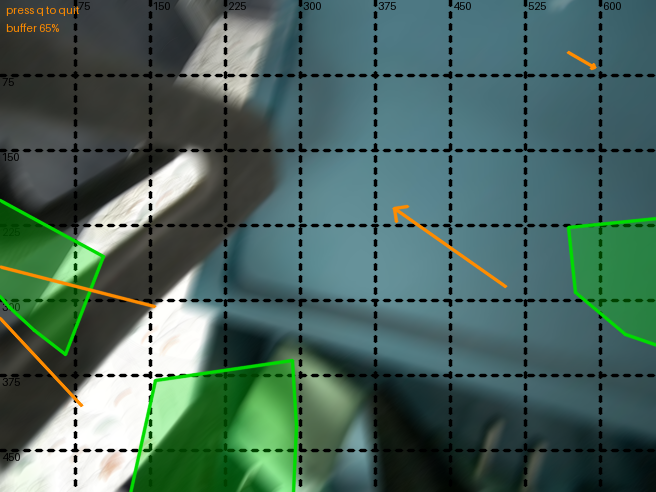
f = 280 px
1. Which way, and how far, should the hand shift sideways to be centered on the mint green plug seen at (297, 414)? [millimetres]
Left: 2 millimetres
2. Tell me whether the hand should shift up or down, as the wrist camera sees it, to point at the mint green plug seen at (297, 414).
Down
